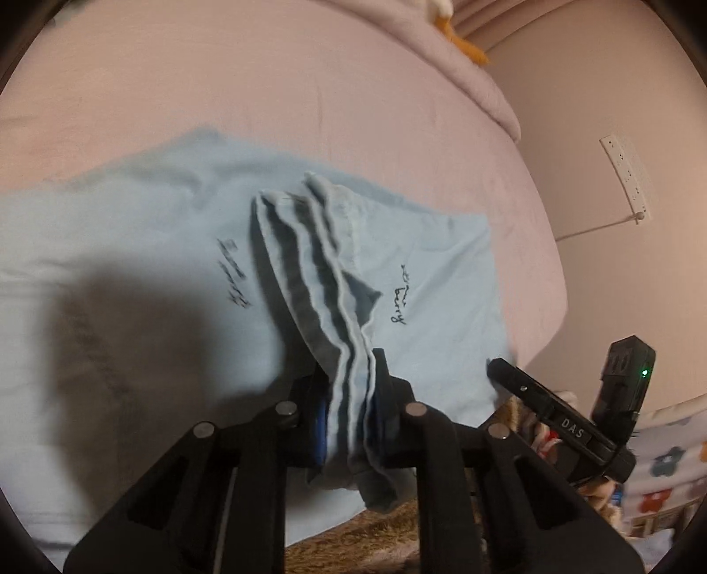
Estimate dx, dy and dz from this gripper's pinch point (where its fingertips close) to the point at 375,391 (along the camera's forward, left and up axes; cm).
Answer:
(-4.0, -0.8, -0.2)

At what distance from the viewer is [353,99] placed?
0.22 m

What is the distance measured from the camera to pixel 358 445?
0.270 ft

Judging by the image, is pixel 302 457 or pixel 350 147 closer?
pixel 302 457

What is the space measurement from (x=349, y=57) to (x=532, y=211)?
1.743ft

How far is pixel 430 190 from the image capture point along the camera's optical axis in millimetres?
252

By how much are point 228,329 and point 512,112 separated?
1008 millimetres

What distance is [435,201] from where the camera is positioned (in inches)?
9.88

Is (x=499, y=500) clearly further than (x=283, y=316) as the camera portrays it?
No

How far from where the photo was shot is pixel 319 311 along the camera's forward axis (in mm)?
106

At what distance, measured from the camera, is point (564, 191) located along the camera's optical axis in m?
0.85

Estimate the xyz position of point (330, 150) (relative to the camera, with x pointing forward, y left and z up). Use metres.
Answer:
(0.182, 0.017, 0.102)

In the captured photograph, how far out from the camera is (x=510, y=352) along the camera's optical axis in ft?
0.90

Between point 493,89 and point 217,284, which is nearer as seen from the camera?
point 217,284

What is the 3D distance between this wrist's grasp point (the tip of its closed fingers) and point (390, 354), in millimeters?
29

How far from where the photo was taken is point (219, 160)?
11.8cm

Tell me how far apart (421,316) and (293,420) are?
0.388 feet

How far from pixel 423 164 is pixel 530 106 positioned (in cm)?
126.5

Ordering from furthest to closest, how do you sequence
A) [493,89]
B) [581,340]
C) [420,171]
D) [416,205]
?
[581,340]
[493,89]
[420,171]
[416,205]

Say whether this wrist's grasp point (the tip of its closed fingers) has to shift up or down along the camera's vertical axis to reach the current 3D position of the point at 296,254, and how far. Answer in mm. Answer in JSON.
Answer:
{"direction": "up", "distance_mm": 50}

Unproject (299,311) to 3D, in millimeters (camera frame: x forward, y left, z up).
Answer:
(111, 23, -9)

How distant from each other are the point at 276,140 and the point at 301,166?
2.9 centimetres

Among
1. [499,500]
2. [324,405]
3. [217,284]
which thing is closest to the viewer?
[499,500]

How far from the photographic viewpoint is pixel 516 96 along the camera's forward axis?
3.072 feet

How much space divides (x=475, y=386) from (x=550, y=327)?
1.308ft

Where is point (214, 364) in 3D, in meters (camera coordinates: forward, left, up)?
(0.103, 0.060, -0.033)

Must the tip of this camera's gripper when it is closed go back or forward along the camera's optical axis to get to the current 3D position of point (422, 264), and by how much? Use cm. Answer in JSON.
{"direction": "forward", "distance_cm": 5.1}
